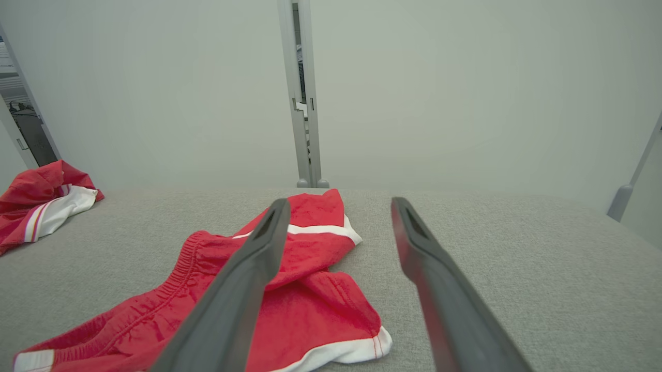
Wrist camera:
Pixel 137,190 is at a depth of 54.3 cm.
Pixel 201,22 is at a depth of 69.7 cm.
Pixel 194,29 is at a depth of 70.6 cm.
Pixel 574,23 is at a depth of 57.9 cm.
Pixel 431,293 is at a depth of 6.9 cm.
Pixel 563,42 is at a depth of 59.8 cm.
